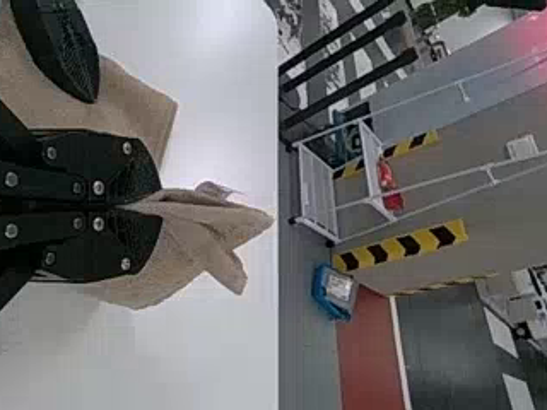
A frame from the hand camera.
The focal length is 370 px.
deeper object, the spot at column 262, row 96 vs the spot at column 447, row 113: The spot at column 447, row 113
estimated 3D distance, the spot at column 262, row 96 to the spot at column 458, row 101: 1.9 meters
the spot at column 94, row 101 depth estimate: 0.4 meters
